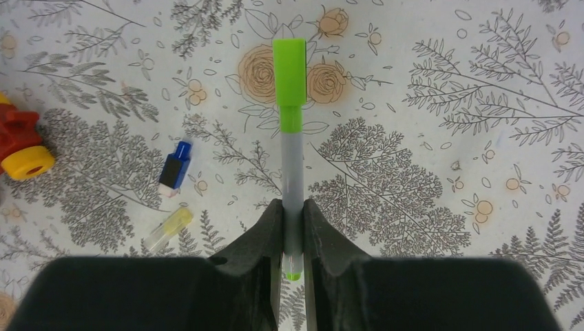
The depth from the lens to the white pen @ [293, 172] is 122 millimeters.
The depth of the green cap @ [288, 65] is 107 millimeters.
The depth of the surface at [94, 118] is 220 millimeters.
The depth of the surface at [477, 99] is 197 millimeters.
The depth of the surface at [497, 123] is 198 millimeters.
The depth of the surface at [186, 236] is 229 millimeters.
